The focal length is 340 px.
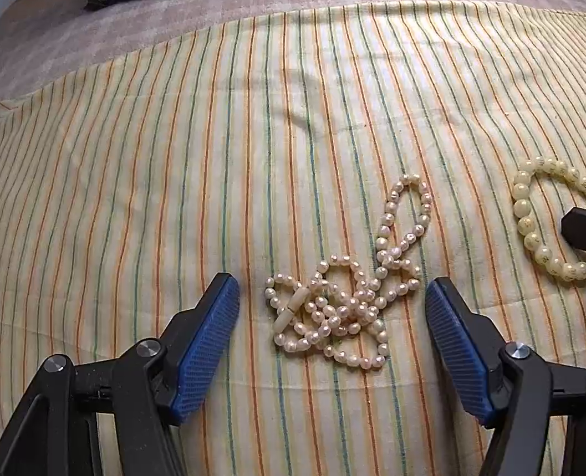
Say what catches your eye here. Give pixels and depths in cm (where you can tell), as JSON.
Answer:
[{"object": "striped cloth", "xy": [162, 188], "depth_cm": 14.1}, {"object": "pearl necklace", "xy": [345, 287]}]

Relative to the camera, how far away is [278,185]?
5.38 inches

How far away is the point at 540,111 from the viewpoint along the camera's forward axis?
13.9 centimetres

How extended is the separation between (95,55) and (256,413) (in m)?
0.25

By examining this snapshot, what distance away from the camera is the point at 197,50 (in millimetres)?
176

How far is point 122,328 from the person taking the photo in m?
0.12

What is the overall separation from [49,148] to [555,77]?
1.020 ft

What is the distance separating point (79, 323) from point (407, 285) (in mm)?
131

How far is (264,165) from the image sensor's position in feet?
0.46

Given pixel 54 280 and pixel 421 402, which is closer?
pixel 421 402

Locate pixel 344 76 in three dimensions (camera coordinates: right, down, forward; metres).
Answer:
(0.025, -0.081, 0.157)

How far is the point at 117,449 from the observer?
0.327 ft

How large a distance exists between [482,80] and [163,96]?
0.570ft

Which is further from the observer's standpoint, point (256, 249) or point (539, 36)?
point (539, 36)

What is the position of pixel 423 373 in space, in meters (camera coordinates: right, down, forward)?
(0.043, 0.047, 0.104)

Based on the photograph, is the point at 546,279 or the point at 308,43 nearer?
the point at 546,279

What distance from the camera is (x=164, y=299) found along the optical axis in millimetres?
122

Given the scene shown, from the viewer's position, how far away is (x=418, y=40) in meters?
0.16
